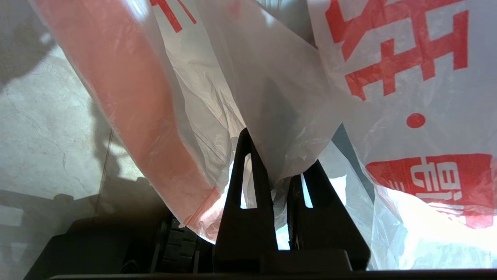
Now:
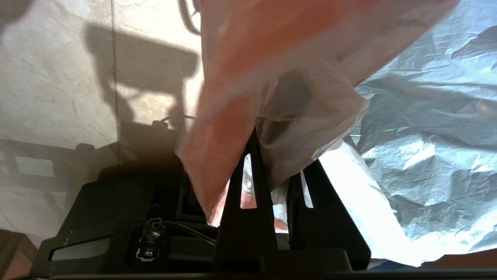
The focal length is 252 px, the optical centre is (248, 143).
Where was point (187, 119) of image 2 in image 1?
hidden
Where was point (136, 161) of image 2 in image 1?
[113, 214]
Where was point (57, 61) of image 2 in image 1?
[60, 120]
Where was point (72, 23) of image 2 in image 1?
[83, 92]
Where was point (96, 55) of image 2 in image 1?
[97, 118]
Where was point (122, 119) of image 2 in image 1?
[108, 174]
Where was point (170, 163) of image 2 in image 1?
[148, 217]
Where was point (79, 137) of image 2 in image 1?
[60, 187]
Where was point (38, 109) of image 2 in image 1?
[27, 159]
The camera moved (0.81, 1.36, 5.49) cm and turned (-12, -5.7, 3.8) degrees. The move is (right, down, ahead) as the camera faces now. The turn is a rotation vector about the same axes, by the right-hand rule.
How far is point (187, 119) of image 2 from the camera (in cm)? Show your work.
In image 1: hidden, so can't triangulate
Estimated depth ≈ 45.3 cm
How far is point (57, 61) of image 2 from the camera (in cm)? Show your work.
In image 1: (60, 120)
Lens distortion: small
With the camera's turn undone = (60, 120) rotated by (12, 5.7, -3.8) degrees = (88, 80)
Disparity in x = 88 − 57 = 31 px
Pixels from centre = 88 − 248 = -160 px
Depth = (focal length × move right − pixels from centre × move ahead) / disparity = (252 × 0.81 − (-160) × 5.49) / 31 = (204.12 − (-878.4)) / 31 = 1082.52 / 31 = 34.9 cm
